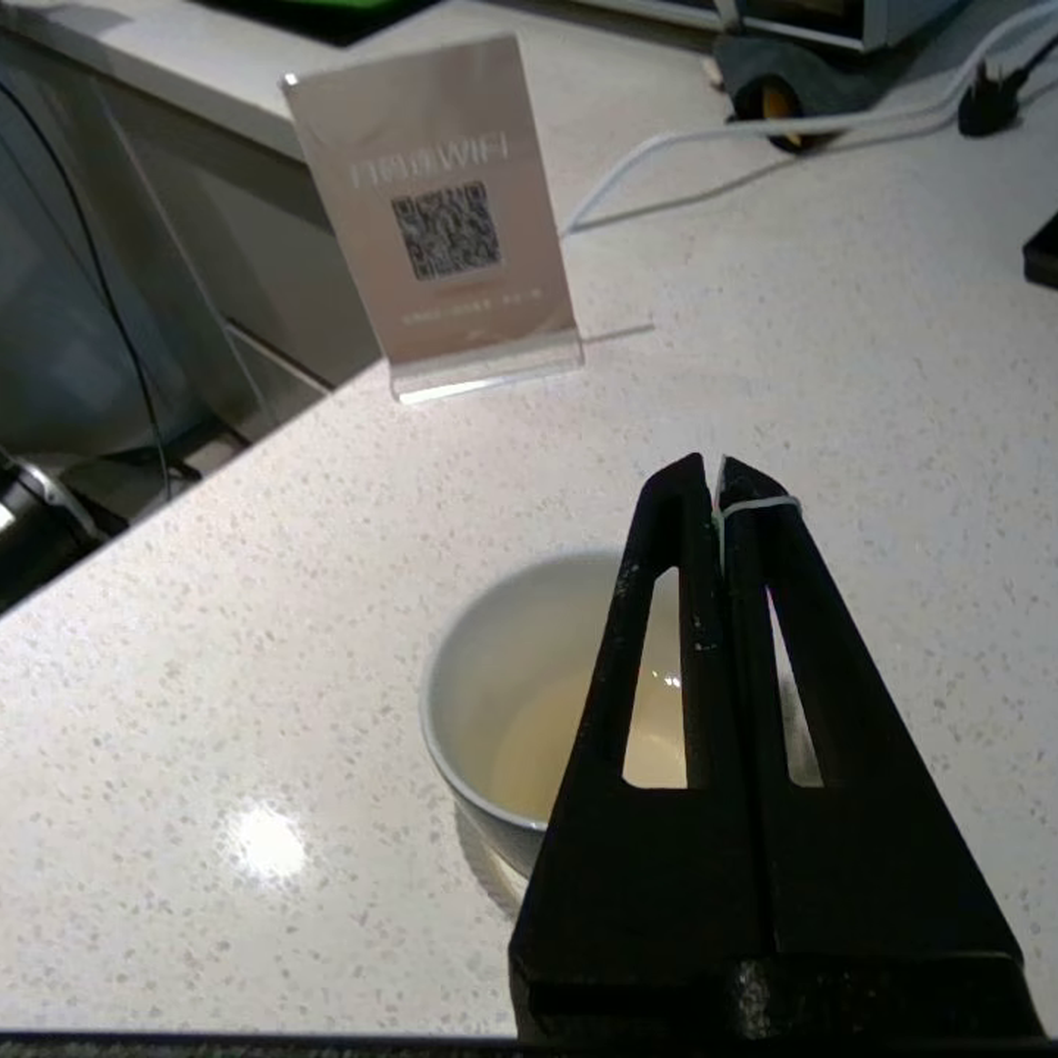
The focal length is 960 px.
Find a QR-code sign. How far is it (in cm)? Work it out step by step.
Location: (448, 232)
Edges: (404, 242), (491, 220)
Size in pixels = sqrt((491 - 404)^2 + (242 - 220)^2) = 90 px
Actual size: about 4.0 cm
Depth = focal length * actual size / size in pixels = 960 * 4.0 / 90 = 42.7 cm
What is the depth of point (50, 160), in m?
1.26
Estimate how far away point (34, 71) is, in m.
1.09
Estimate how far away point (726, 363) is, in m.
0.46
